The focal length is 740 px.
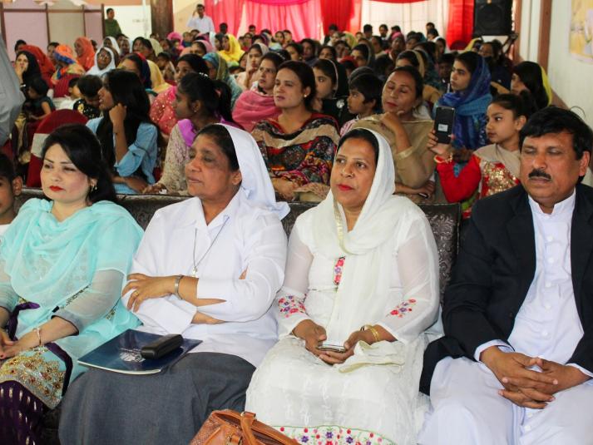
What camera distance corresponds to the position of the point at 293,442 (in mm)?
1702

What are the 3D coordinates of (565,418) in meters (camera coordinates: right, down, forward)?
(0.71, 0.52, 1.96)

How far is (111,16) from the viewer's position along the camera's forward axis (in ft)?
51.4

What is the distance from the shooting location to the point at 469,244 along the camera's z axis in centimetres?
235

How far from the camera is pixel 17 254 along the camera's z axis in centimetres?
267

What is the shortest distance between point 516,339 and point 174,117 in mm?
3565

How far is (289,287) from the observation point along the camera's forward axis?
2.57 metres

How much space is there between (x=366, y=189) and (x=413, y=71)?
2001mm

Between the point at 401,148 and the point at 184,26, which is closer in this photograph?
the point at 401,148

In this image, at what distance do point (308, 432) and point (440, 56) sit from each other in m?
8.13

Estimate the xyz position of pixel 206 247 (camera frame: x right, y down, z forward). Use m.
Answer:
(-0.32, 0.09, 2.62)

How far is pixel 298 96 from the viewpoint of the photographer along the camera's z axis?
396 cm

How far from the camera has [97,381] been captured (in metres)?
2.25

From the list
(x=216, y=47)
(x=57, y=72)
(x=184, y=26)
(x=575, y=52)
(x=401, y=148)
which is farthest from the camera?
(x=184, y=26)

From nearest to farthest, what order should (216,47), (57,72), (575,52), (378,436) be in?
(378,436) → (575,52) → (57,72) → (216,47)

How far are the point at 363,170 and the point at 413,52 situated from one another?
459cm

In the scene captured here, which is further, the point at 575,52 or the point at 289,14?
the point at 289,14

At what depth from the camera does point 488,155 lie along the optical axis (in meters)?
3.47

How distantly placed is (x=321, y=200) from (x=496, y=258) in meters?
1.33

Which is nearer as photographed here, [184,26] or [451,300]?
[451,300]

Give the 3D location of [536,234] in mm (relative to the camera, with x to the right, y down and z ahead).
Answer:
(742, 39, 2300)

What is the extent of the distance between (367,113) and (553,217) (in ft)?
7.93

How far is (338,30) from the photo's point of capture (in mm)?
18377
